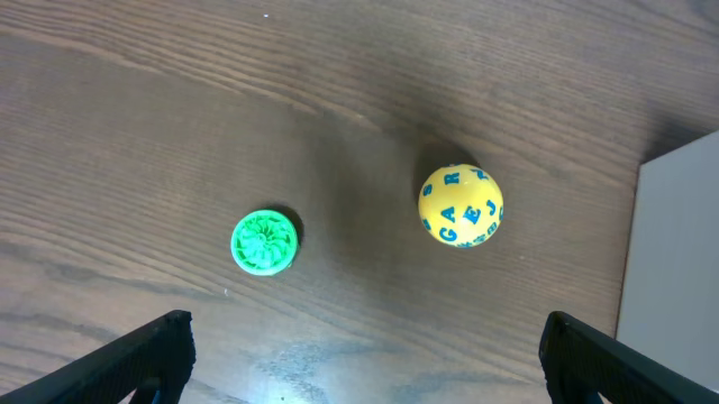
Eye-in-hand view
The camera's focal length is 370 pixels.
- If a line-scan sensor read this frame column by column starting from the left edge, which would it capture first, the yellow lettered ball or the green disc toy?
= the green disc toy
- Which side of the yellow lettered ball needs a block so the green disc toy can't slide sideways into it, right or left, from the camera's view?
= left
